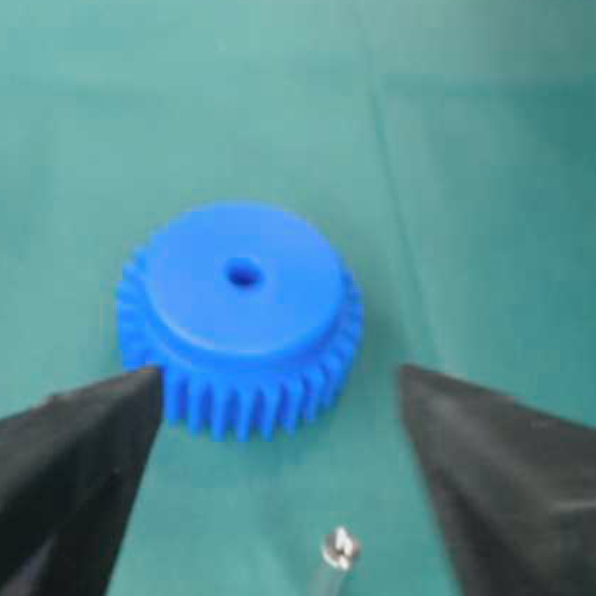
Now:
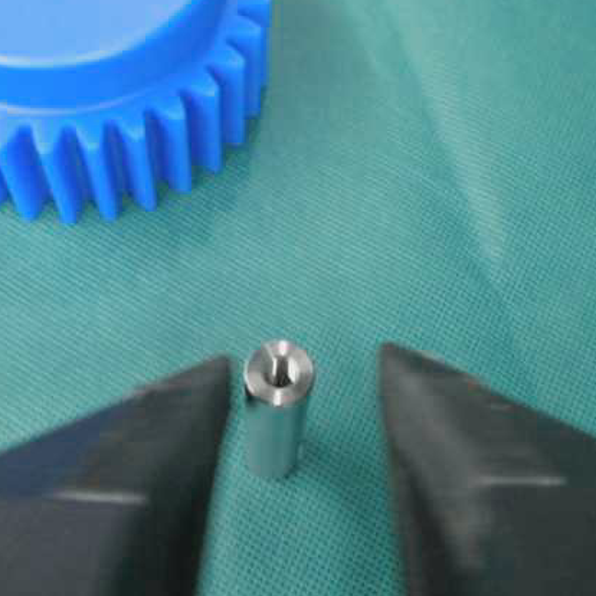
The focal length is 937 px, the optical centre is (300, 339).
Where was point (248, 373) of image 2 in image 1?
[323, 548]
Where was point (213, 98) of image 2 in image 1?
[320, 382]
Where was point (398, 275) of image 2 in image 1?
[414, 504]
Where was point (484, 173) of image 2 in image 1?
hidden
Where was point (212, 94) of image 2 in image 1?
[320, 379]
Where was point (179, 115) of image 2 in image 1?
[299, 390]
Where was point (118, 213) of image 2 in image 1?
[248, 439]
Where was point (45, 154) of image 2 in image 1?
[214, 399]
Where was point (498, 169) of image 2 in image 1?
hidden
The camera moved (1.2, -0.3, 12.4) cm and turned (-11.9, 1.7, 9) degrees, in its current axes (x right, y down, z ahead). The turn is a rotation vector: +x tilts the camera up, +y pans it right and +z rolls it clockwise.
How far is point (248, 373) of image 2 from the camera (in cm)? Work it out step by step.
Match in image 1: (323, 548)
Lens distortion: small
Corrected for the turn = (323, 548) rotated by (11.9, -1.7, -9) degrees = (312, 347)
Disparity in x = 312 - 248 = 64 px
Pixels from centre = 312 - 300 = 12 px
Depth = (focal length * move right - pixels from centre * move ahead) / disparity = (937 * 1.2 - 12 * 12.4) / 64 = (1124.4 - 148.8) / 64 = 975.6 / 64 = 15.2 cm
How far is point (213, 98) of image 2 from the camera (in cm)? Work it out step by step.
Match in image 1: (320, 382)
Lens distortion: small
Corrected for the turn = (320, 382) rotated by (11.9, -1.7, -9) degrees = (283, 185)
Disparity in y = 185 - 98 = 87 px
Pixels from centre = 185 - 339 = -154 px
Depth = (focal length * move down - pixels from centre * move ahead) / disparity = (937 * (-0.3) - (-154) * 12.4) / 87 = (-281.1 - (-1909.6)) / 87 = 1628.5 / 87 = 18.7 cm
